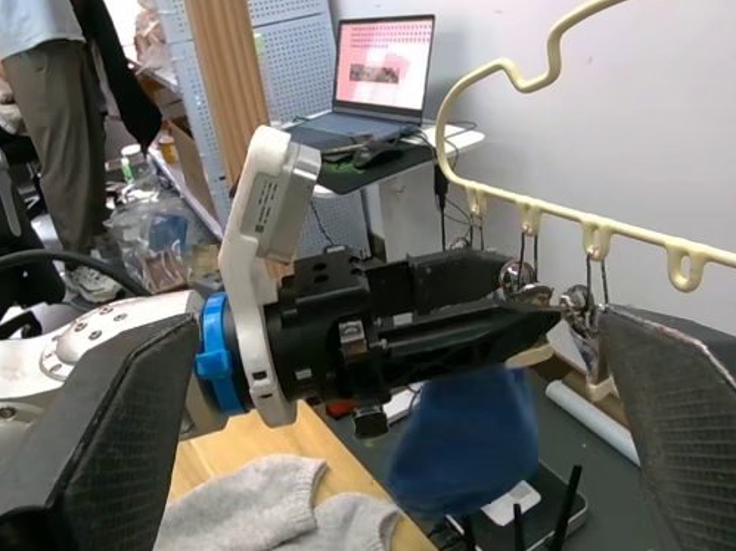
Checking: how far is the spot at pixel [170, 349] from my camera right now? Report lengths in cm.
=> It's roughly 9.1 cm from the lens.
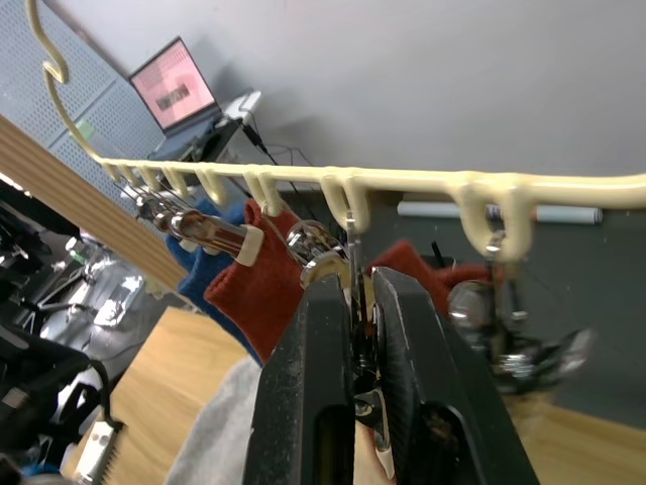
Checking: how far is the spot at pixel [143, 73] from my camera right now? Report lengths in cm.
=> It's roughly 128.5 cm from the lens.
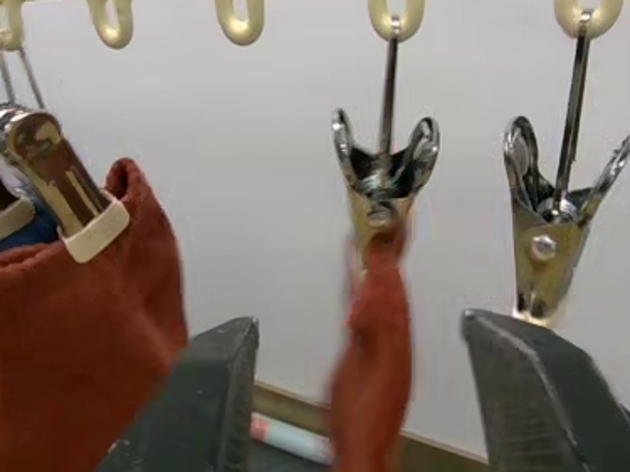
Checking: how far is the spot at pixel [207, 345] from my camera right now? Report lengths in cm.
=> It's roughly 8.8 cm from the lens.
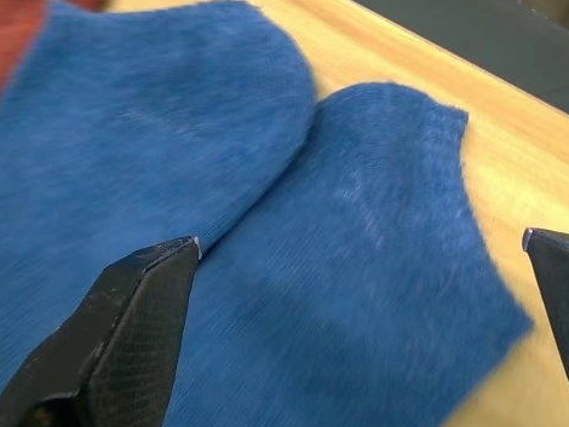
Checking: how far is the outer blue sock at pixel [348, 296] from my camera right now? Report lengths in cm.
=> It's roughly 16.4 cm from the lens.
